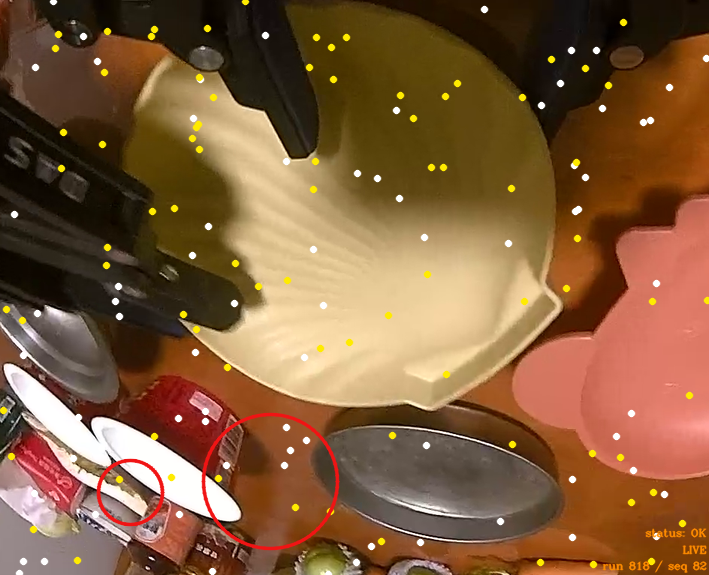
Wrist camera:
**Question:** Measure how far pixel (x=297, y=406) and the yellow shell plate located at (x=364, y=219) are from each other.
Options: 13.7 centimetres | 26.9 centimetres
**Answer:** 13.7 centimetres

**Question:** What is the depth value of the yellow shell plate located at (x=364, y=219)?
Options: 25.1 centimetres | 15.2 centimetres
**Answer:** 15.2 centimetres

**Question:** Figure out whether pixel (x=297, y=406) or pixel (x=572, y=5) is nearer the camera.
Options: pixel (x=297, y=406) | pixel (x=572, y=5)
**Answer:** pixel (x=572, y=5)

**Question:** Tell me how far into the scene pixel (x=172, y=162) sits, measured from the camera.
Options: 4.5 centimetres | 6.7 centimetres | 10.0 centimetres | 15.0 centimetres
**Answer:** 15.0 centimetres

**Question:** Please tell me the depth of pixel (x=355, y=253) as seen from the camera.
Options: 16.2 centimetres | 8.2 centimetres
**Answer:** 16.2 centimetres

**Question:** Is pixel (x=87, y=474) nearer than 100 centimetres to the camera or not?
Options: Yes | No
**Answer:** Yes

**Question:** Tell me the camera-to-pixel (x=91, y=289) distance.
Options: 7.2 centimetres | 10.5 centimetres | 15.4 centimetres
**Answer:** 15.4 centimetres

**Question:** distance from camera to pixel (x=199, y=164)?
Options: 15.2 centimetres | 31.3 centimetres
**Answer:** 15.2 centimetres

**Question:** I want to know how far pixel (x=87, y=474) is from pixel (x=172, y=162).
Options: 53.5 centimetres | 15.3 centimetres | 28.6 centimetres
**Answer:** 53.5 centimetres

